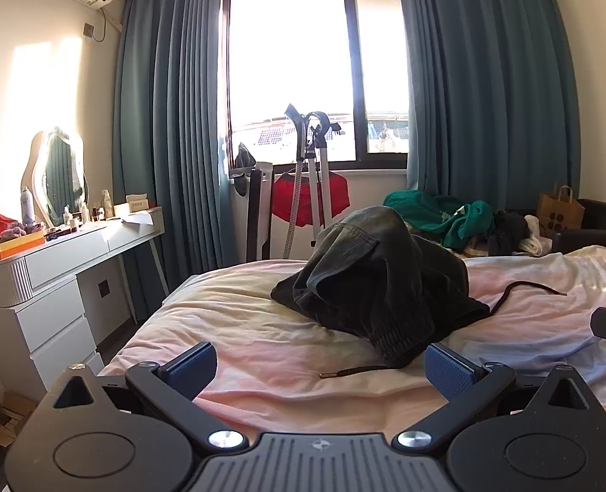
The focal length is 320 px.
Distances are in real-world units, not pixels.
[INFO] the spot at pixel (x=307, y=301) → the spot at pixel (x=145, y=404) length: 402 millimetres
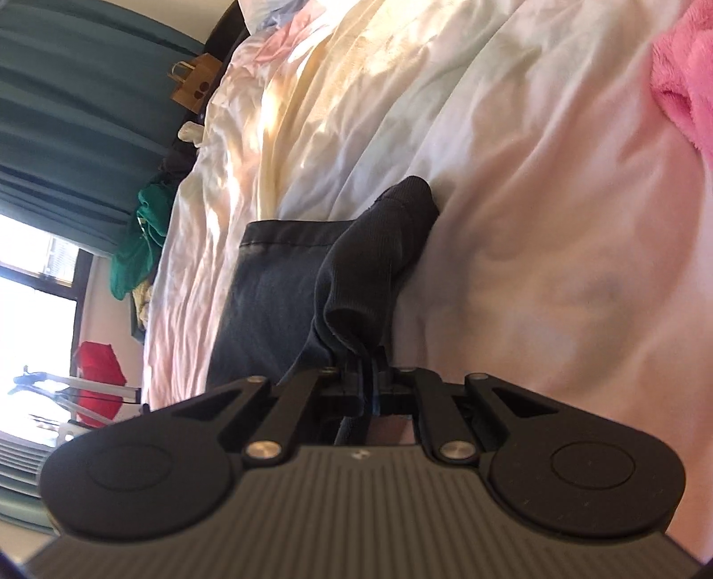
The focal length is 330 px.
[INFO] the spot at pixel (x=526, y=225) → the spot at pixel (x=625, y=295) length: 55 millimetres
